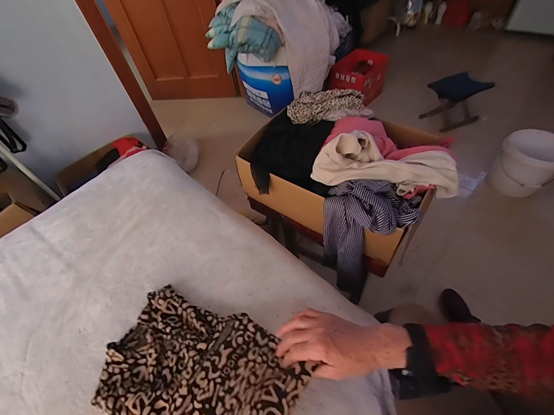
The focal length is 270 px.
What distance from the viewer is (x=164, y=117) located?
1.995 metres

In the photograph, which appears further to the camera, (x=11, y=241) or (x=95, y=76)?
(x=95, y=76)

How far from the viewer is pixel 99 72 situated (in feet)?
4.378

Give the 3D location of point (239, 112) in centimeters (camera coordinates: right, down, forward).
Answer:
(-30.0, -75.8, 214.0)

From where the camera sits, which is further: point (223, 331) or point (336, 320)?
point (223, 331)

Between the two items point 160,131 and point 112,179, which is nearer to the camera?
point 112,179

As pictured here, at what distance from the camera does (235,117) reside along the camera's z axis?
7.030 ft

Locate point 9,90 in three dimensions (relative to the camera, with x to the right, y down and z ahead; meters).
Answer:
(-1.120, -0.490, 1.118)

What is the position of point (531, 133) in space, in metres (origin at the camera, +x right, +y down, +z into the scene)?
(1.212, -0.353, 1.271)

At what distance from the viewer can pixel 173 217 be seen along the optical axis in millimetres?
707

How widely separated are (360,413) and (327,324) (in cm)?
18.7

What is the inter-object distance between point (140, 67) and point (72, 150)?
96.9cm

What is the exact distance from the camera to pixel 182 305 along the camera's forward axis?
0.544 m

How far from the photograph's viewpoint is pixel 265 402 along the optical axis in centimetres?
34.4

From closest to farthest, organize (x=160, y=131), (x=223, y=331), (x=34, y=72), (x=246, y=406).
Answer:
(x=246, y=406) < (x=223, y=331) < (x=34, y=72) < (x=160, y=131)

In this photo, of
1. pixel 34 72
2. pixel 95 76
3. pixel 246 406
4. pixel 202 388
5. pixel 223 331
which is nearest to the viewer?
pixel 246 406

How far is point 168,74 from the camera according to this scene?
204.3 cm

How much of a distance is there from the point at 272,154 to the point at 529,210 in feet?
4.353

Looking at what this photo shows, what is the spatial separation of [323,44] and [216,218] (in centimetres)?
132.6

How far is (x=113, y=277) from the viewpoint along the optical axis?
614 mm

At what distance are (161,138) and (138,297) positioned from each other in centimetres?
132.6

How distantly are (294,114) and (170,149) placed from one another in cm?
114.0

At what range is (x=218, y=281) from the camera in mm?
595
